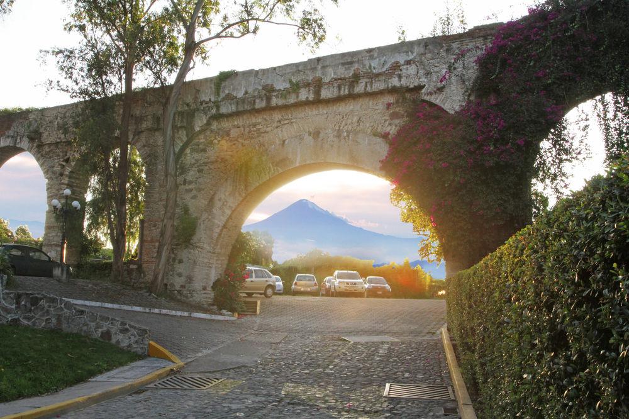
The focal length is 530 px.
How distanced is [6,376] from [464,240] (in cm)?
766

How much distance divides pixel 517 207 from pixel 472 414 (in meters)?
6.04

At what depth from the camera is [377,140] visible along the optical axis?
1186cm

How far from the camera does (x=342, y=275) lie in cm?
2641

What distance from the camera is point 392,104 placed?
38.9 feet

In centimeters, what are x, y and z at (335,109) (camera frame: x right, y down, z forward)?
(50, -238, 1252)

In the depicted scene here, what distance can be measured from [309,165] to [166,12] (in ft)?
19.4

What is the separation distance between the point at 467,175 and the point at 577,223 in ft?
26.3

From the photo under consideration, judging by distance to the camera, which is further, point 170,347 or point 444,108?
point 444,108

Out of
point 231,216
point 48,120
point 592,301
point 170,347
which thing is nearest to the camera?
point 592,301

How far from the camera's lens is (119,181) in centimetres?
1463

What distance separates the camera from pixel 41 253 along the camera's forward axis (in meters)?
15.9

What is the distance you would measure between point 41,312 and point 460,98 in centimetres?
873

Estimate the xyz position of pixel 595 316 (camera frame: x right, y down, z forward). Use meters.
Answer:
(1.00, 0.38, 1.87)

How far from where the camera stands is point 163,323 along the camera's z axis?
34.4ft

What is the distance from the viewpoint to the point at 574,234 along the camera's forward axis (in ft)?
6.96

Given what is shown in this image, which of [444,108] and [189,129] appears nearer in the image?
[444,108]

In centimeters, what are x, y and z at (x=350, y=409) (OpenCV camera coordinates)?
(36, 205, 539)

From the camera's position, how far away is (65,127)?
50.7 ft

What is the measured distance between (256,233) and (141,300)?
34.2 meters

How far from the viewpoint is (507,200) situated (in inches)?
383

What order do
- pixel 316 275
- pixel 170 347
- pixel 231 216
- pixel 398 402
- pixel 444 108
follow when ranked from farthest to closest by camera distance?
pixel 316 275 → pixel 231 216 → pixel 444 108 → pixel 170 347 → pixel 398 402
